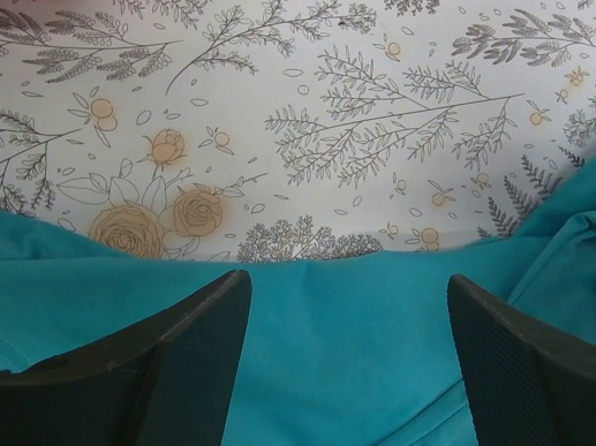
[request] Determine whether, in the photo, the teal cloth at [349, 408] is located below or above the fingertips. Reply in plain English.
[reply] In the photo, the teal cloth at [349, 408] is below the fingertips.
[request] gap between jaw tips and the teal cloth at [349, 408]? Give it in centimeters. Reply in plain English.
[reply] Around 13.3 centimetres to the teal cloth.
